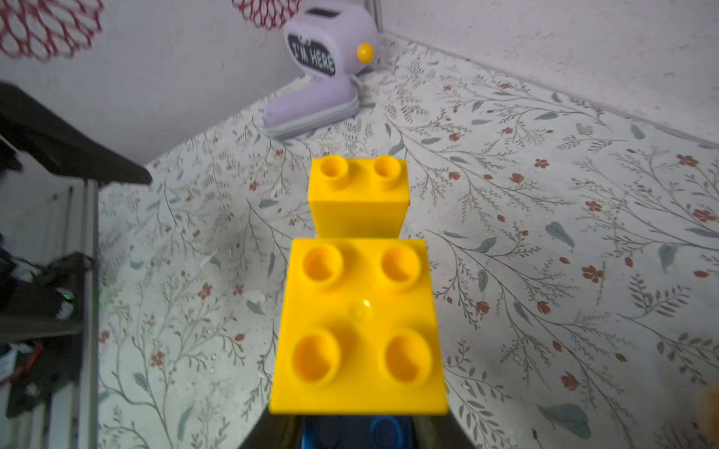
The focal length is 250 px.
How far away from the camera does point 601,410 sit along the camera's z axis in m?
0.194

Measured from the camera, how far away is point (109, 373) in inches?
11.11

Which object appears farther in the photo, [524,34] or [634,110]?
[524,34]

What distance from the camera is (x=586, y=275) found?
247mm

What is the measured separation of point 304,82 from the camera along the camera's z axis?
576 millimetres

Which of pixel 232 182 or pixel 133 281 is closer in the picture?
pixel 133 281

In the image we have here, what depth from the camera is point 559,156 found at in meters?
0.333

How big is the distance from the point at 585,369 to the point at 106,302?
542 millimetres

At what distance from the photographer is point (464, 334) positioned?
239 mm

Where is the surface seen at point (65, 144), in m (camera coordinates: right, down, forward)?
(-0.196, -0.047, 0.168)

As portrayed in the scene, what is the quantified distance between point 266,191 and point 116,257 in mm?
242

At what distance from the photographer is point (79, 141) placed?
0.562 ft

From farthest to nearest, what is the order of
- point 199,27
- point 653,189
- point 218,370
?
point 199,27 → point 653,189 → point 218,370

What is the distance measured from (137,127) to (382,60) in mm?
535

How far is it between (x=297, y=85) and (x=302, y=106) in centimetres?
17.8

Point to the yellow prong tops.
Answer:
(359,322)

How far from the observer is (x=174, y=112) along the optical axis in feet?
1.779

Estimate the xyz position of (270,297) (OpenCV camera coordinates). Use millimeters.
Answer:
(-102, 86, 297)
